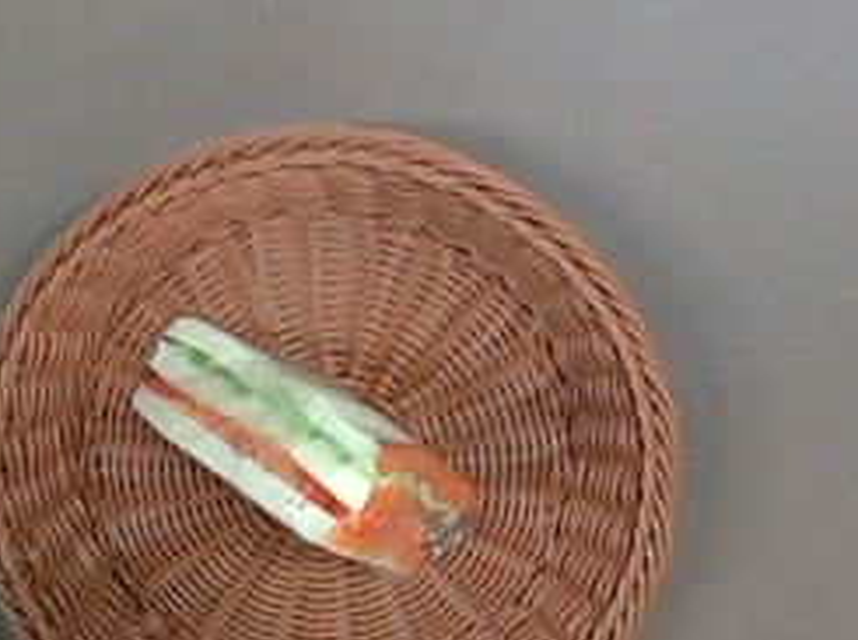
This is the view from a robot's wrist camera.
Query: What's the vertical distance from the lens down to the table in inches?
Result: 23.4 in
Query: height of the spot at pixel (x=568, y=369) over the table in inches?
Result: 0.9 in
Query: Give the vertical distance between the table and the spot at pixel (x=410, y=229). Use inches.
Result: 0.6 in
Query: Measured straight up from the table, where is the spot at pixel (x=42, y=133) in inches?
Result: 0.0 in
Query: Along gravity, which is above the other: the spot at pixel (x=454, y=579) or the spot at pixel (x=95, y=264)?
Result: the spot at pixel (x=95, y=264)
